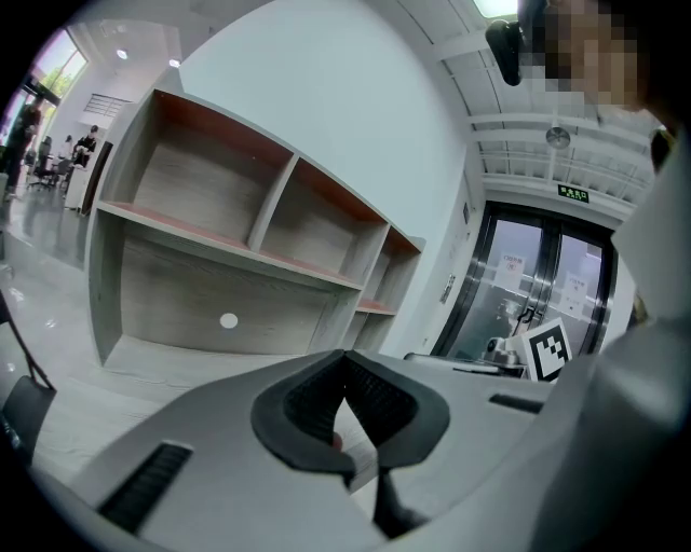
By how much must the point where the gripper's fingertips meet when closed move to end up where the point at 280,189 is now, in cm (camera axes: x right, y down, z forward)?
(-12.4, -20.6, 15.5)

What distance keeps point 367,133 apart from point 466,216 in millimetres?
1606

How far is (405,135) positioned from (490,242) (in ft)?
6.54

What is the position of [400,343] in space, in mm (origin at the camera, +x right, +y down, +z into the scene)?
(400, 508, 1083)

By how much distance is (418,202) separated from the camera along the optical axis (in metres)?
0.73

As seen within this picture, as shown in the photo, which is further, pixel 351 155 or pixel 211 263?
pixel 351 155

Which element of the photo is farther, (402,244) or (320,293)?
(402,244)

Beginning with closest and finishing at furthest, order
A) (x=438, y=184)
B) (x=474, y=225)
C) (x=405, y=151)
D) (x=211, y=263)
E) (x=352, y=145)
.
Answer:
(x=211, y=263) → (x=352, y=145) → (x=405, y=151) → (x=438, y=184) → (x=474, y=225)

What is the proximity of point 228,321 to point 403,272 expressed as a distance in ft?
2.14

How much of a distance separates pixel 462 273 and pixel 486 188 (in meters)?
1.18

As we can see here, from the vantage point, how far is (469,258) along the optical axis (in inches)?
66.91

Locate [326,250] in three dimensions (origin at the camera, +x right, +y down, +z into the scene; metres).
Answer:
(-0.057, -0.072, 0.516)

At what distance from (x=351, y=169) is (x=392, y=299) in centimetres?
51.7

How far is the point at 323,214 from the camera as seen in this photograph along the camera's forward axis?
472mm

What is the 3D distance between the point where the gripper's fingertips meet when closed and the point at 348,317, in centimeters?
37.7

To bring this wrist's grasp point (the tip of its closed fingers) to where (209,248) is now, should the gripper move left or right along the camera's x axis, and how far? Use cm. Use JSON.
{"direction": "left", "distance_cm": 31.7}

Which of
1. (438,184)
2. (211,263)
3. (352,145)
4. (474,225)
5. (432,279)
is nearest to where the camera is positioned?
(211,263)

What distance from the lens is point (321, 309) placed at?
57.1 centimetres

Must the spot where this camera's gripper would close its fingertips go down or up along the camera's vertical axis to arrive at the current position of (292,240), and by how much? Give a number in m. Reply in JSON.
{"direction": "up", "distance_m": 0.143}

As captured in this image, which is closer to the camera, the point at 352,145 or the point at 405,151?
the point at 352,145

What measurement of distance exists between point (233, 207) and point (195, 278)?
0.651 ft

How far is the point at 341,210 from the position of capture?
504mm

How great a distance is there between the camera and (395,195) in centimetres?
62.3

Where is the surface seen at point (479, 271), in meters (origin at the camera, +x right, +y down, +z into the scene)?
(1.721, -0.023, 1.721)

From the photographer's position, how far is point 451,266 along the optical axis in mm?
1537

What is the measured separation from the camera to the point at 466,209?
4.643ft

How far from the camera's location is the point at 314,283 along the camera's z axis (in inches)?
20.09
